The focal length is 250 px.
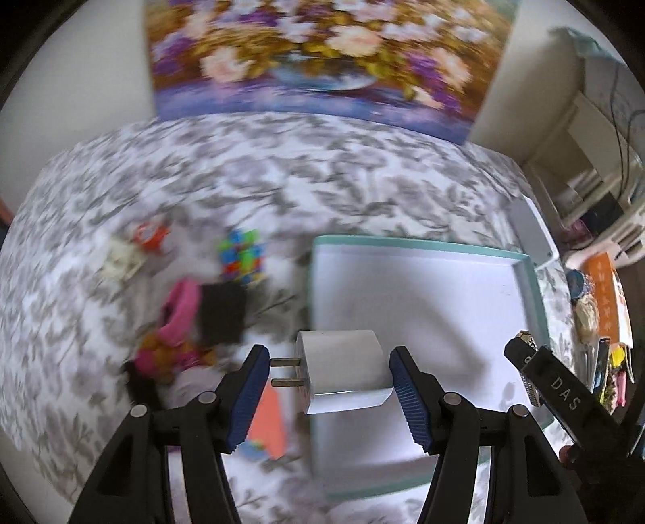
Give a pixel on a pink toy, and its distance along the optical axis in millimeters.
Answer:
(177, 319), 165 millimeters

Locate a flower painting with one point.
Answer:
[315, 61]

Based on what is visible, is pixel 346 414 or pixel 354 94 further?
pixel 354 94

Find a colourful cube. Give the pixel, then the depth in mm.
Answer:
[242,258], 194 mm

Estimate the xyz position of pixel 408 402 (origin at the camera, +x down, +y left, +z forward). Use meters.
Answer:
(0.046, -0.032, 0.084)

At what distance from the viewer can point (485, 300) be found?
24.9cm

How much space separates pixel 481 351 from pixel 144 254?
39.0 centimetres

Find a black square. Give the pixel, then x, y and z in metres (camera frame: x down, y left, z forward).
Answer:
[222, 315], at (0.025, 0.085, 0.187)

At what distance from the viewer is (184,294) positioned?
0.571 feet

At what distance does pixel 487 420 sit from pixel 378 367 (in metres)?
0.056

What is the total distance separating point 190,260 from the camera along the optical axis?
228 millimetres

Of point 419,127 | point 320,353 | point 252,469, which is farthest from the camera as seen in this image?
point 419,127

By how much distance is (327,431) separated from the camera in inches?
7.29

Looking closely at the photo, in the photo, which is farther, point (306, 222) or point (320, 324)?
point (306, 222)

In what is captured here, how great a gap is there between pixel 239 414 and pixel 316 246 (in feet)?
0.554

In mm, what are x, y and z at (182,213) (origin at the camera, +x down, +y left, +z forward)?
(-82, 169, 245)

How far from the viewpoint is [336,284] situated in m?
0.234

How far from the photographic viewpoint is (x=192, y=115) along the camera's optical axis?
12.62 inches

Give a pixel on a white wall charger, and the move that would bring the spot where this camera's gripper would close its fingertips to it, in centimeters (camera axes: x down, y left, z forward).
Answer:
(343, 371), offset (0.4, -0.8, -2.6)

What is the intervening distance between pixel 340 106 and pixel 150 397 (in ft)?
1.515

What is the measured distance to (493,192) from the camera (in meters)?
0.329

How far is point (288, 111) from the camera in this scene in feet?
1.109

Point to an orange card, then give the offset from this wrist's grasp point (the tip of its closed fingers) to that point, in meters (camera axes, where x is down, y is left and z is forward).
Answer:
[270, 419], offset (0.071, 0.043, 0.037)
